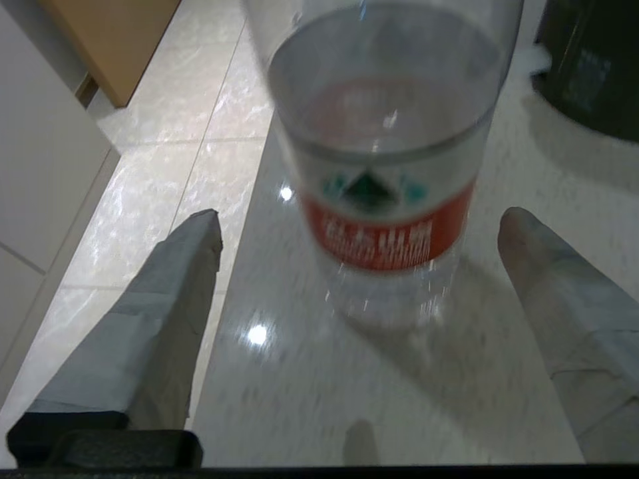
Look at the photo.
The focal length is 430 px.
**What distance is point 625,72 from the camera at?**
21.3 cm

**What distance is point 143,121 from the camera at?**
168.1 cm

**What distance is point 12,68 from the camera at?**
117.1 cm

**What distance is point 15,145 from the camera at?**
118.1 cm

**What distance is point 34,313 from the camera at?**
122.7 cm

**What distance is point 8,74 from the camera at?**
116.3 cm

